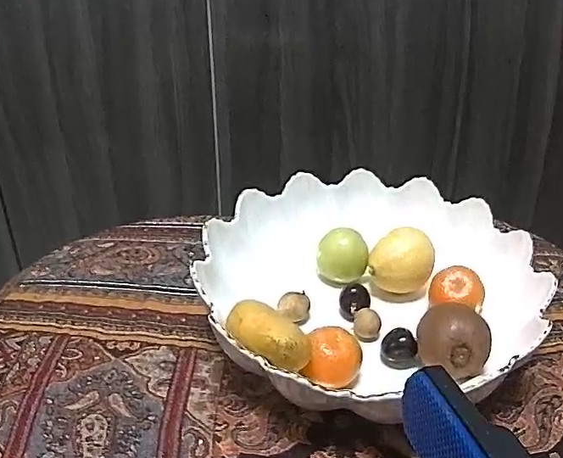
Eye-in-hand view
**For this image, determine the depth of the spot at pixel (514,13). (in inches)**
around 27 inches

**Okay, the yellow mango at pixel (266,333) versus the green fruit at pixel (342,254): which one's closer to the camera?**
the yellow mango

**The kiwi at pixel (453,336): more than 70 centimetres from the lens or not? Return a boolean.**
false

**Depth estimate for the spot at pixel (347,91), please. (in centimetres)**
around 86 centimetres

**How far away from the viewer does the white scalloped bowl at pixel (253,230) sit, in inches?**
around 19 inches

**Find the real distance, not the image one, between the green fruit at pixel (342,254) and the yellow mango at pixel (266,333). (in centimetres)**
around 15 centimetres

